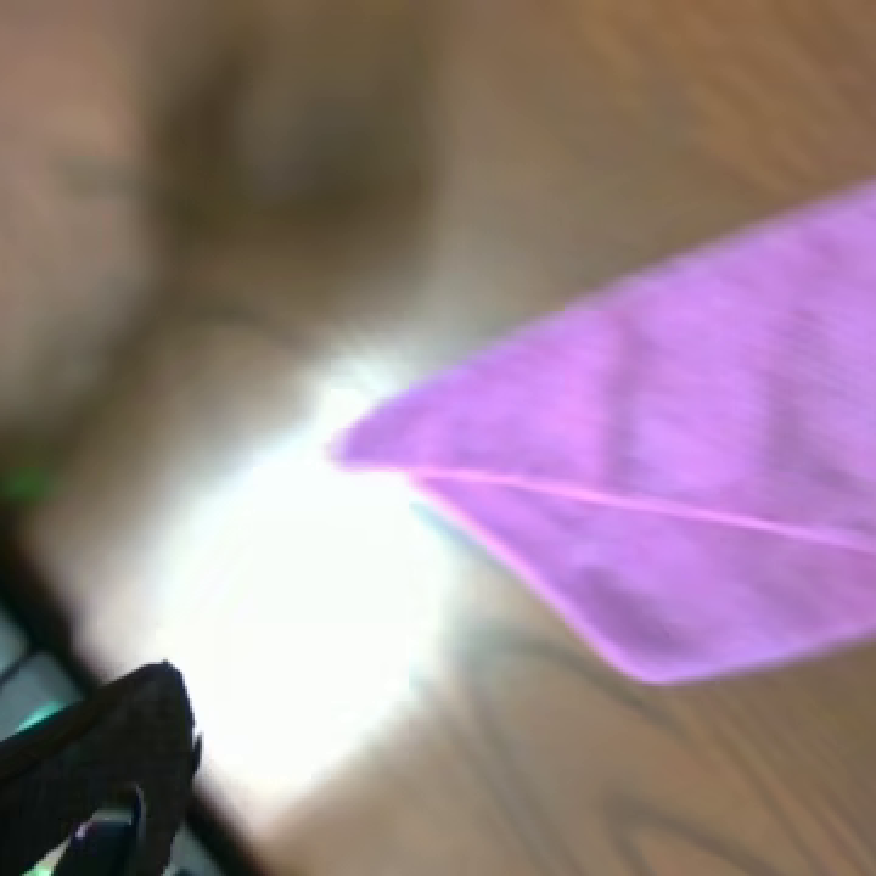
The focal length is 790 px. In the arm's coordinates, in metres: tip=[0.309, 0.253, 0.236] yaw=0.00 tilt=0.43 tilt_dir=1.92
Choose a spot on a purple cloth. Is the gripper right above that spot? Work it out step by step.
Purple cloth: at (833, 434)
Going straight down, the gripper lands at: (650, 504)
Gap right in the image: about 0.075 m
Gap up in the image: about 0.031 m
Image right, in the arm's axes = (cos(yaw), sin(yaw)) = (cos(0.00), sin(0.00)) = (1.000, 0.000)
Image up, in the arm's axes = (-sin(yaw), cos(yaw)) = (0.000, 1.000)
Move = gap right * image right + gap up * image up = 0.075 * (1.000, 0.000) + 0.031 * (0.000, 1.000) = (0.075, 0.031) m
Target = tip + move = (0.309, 0.253) + (0.075, 0.031) = (0.384, 0.284) m
Length of the move = sqrt(0.075^2 + 0.031^2) = 0.081 m
Lined up (within 0.02 m)? 0.081 >= 0.02, so no
